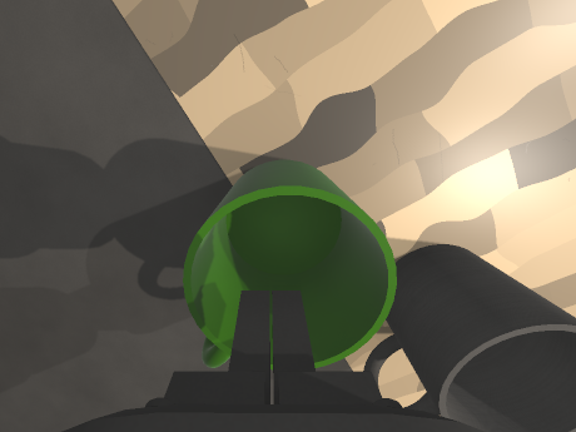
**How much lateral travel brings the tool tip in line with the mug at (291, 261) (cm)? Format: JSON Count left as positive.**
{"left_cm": -1.5}

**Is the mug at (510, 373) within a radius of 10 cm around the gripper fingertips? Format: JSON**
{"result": false}

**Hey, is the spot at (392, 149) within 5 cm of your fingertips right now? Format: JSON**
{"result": false}

